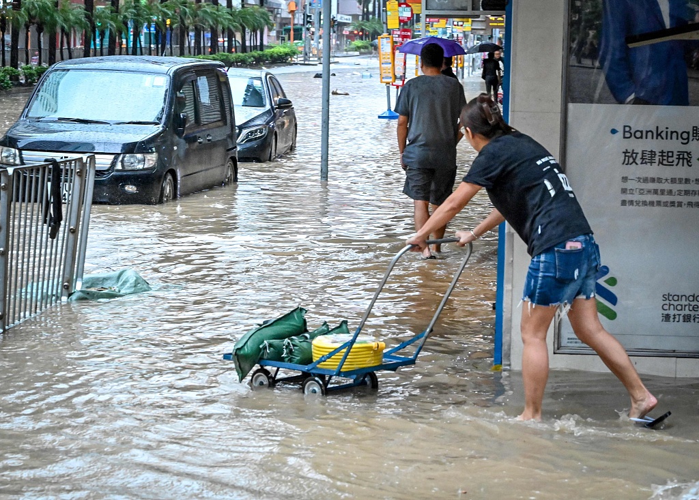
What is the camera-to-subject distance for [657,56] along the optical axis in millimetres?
5883

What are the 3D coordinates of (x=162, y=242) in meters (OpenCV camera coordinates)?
(-1.91, -0.08, 10.66)

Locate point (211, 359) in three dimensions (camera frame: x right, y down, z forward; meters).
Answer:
(-0.87, 0.68, 6.54)

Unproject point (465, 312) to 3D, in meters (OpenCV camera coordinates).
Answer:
(0.88, 0.48, 7.91)

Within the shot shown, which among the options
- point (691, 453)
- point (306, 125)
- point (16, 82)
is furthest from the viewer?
point (16, 82)

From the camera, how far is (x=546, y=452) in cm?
486

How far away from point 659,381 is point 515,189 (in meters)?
1.72

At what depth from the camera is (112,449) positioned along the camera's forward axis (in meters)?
4.89

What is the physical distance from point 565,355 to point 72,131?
7926 millimetres

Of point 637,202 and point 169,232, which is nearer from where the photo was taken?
point 637,202

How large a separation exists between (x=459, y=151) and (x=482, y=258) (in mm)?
10864

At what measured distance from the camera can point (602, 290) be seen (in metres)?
6.14

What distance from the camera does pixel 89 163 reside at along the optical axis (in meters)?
7.90

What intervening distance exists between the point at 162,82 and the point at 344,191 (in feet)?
10.8

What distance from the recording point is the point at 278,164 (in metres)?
18.3

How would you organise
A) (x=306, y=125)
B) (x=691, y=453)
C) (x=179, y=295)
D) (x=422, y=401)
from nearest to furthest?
(x=691, y=453) < (x=422, y=401) < (x=179, y=295) < (x=306, y=125)

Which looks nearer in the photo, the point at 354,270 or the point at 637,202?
the point at 637,202

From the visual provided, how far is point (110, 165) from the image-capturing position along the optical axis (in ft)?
40.2

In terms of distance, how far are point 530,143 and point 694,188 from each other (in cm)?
135

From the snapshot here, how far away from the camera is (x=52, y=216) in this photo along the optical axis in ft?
24.5

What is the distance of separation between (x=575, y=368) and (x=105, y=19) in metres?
46.7

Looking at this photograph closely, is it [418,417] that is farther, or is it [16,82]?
[16,82]

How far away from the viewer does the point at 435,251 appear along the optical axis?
1023 cm
